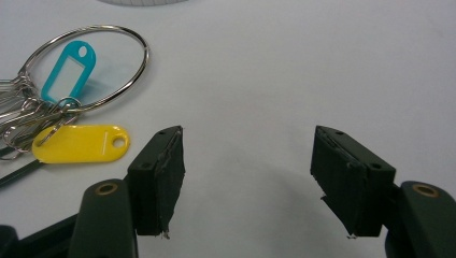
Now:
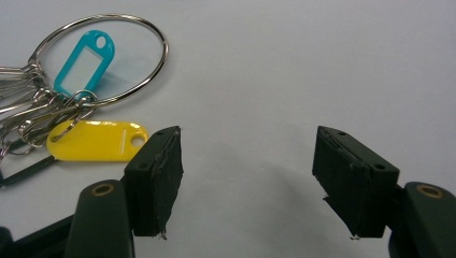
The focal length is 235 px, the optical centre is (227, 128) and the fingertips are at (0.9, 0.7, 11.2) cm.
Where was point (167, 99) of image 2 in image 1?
[148, 102]
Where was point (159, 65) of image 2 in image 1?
[140, 69]
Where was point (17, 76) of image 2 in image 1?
[8, 88]
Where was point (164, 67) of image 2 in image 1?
[145, 72]
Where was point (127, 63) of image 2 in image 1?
[111, 71]
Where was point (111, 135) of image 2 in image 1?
[93, 138]
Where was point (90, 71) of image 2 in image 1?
[74, 79]
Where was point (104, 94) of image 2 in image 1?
[89, 100]
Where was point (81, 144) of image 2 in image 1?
[64, 147]
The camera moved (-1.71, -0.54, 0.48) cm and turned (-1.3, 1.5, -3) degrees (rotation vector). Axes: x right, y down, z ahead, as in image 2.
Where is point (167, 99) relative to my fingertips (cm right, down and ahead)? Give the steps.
Match in image 1: (148, 102)
Lens distortion: small
Corrected for the turn = (148, 102) rotated by (1.3, -1.5, 3) degrees = (142, 92)
Parallax in x = 142 - 167 = -25 px
Pixels from centre = 142 - 227 = -85 px
Depth = (focal length * move right - pixels from centre * move ahead) / parallax = (235 * (-1.71) - (-85) * 0.48) / (-25) = (-401.85 - (-40.8)) / (-25) = -361.05 / (-25) = 14.4 cm
Right of the camera = (x - centre x) * depth / focal length = (167 - 227) * 14.4 / 235 = -3.7 cm
Down from the camera = (y - centre y) * depth / focal length = (99 - 128) * 14.4 / 235 = -1.8 cm
From the fingertips = (right, down, depth) - fingertips = (-3.7, -1.8, 14.4) - (0.9, 0.7, 11.2) = (-4.6, -2.5, 3.2) cm
Between the fingers? no
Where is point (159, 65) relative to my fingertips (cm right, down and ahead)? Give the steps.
Match in image 1: (140, 69)
Lens distortion: small
Corrected for the turn = (140, 69) rotated by (1.3, -1.5, 3) degrees = (136, 58)
Parallax in x = 136 - 159 = -23 px
Pixels from centre = 136 - 227 = -91 px
Depth = (focal length * move right - pixels from centre * move ahead) / parallax = (235 * (-1.71) - (-91) * 0.48) / (-23) = (-401.85 - (-43.68)) / (-23) = -358.17 / (-23) = 15.6 cm
Right of the camera = (x - centre x) * depth / focal length = (159 - 227) * 15.6 / 235 = -4.5 cm
Down from the camera = (y - centre y) * depth / focal length = (65 - 128) * 15.6 / 235 = -4.2 cm
From the fingertips = (right, down, depth) - fingertips = (-4.5, -4.2, 15.6) - (0.9, 0.7, 11.2) = (-5.4, -4.9, 4.4) cm
Between the fingers? no
